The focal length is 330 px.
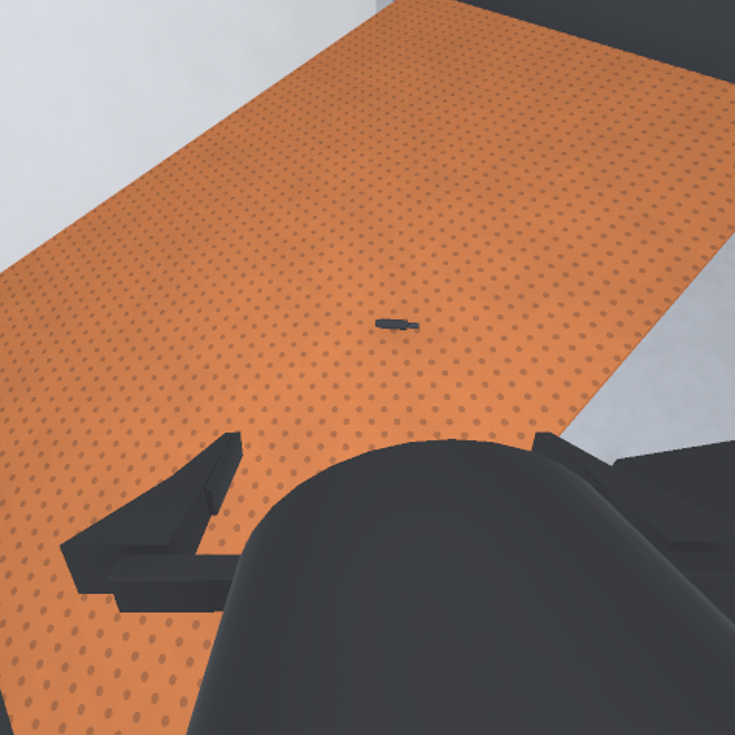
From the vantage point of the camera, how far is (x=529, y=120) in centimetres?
39.9

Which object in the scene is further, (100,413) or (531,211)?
(531,211)

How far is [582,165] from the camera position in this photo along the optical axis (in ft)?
1.21

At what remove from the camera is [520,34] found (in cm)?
46.2

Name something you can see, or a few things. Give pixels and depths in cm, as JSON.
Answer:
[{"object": "plug", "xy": [396, 324], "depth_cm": 30.0}]

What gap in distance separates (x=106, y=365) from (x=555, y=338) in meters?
0.43

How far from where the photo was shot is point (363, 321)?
31.3 cm

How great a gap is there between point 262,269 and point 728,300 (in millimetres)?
1694

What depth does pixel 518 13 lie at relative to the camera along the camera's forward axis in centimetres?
49.8

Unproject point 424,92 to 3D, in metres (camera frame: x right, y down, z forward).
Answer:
(0.070, -0.364, 0.432)

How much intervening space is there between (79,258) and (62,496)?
279 millimetres

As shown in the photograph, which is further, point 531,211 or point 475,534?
point 531,211

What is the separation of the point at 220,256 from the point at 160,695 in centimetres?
37.7

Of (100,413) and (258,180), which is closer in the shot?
(100,413)

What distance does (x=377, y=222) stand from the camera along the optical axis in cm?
35.7

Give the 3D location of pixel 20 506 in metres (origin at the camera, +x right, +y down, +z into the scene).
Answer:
(-0.308, 0.122, 0.265)

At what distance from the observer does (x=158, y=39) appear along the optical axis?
0.41m

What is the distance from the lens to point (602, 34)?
1.508ft
